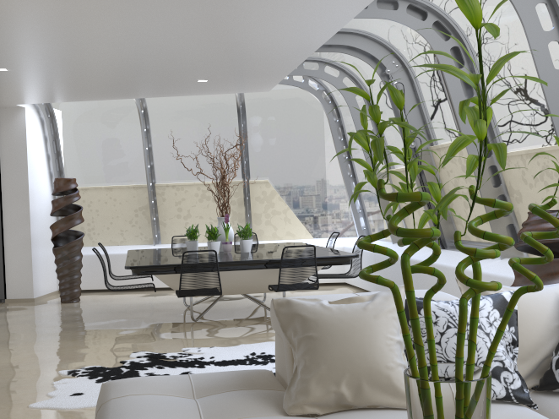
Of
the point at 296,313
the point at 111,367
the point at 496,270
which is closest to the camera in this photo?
the point at 296,313

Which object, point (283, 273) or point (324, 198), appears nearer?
point (283, 273)

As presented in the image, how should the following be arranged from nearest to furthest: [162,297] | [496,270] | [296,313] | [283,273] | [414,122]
1. [296,313]
2. [496,270]
3. [283,273]
4. [414,122]
5. [162,297]

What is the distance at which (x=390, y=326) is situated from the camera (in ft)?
10.5

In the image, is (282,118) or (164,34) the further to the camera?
(282,118)

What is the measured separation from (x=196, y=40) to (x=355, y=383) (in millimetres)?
4723

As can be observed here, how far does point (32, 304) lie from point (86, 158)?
8.62ft

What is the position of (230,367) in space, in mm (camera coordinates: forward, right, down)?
(6152, -401, 1300)

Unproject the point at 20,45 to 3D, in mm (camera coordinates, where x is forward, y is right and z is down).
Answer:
(6901, -2403, -1524)

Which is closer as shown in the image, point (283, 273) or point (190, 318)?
point (283, 273)

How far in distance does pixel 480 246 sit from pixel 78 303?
579 centimetres

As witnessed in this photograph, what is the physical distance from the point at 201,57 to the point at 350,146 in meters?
6.45

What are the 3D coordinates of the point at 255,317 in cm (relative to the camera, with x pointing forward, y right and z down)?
(887, -29, 128)

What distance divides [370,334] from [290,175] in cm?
898

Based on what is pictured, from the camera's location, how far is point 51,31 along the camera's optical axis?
6.43 m

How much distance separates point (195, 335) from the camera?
7.74 metres

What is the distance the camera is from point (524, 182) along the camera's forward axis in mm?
6860

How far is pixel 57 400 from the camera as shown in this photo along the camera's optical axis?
5.24m

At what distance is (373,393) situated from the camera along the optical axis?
308 centimetres

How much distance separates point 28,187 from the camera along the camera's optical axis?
36.3ft

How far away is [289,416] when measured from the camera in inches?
121

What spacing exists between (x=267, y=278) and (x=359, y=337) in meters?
5.21

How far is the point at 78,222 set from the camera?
10769 mm
